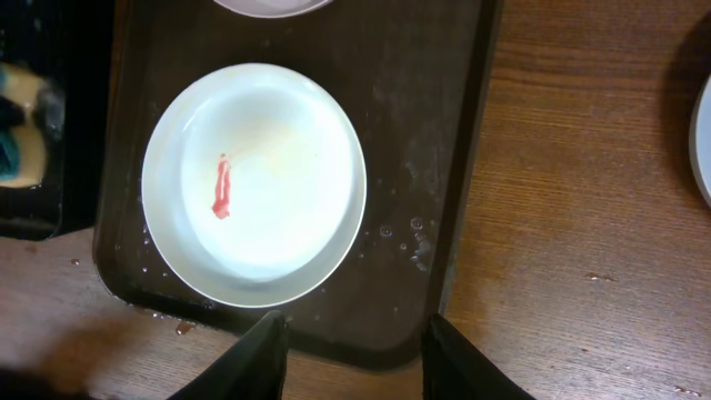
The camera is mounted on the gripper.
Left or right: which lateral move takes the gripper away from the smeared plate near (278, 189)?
Right

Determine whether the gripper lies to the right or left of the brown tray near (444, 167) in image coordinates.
Left

